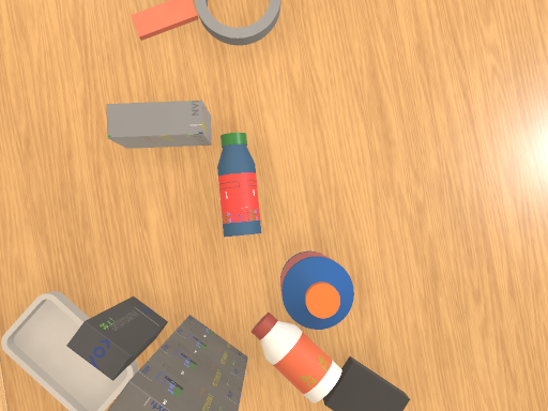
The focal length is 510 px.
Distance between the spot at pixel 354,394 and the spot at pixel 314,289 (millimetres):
201
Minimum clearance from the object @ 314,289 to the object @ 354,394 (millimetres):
65
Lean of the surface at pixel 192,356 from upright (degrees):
0
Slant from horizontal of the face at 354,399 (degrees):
0
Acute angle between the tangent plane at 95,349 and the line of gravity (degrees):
90
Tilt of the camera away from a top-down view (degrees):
2
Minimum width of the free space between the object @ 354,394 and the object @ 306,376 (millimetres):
6
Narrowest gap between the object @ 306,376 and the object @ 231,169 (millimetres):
90
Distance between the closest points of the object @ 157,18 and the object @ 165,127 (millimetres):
93
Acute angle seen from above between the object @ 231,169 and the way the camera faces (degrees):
10
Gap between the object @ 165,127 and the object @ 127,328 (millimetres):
175
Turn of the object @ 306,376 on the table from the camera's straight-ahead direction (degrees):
51
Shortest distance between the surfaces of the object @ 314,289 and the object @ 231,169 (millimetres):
45
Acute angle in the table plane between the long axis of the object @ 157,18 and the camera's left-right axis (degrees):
21
